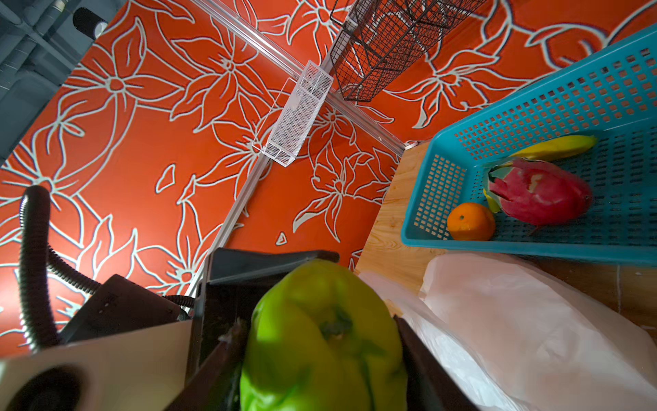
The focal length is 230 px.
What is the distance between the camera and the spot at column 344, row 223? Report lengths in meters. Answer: 0.82 meters
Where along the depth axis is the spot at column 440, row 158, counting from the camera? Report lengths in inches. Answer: 20 inches
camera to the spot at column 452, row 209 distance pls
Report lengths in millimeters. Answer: 492 millimeters
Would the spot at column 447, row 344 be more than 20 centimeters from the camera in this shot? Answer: yes
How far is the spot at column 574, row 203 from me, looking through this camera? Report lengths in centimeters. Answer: 28 centimeters
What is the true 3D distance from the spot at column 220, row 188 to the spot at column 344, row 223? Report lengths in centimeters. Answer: 42 centimeters
